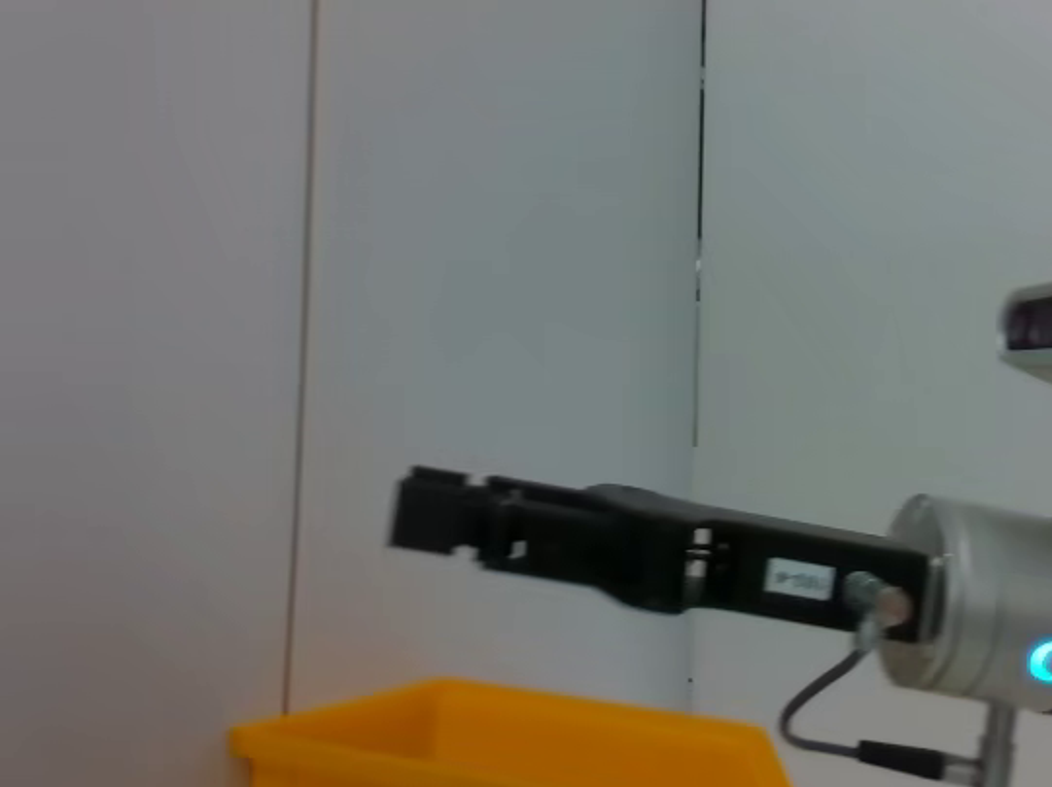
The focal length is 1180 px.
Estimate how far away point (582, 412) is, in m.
0.75
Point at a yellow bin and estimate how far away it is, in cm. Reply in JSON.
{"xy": [490, 756], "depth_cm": 57.6}
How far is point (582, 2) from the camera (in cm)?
75.4
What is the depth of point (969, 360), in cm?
79.2
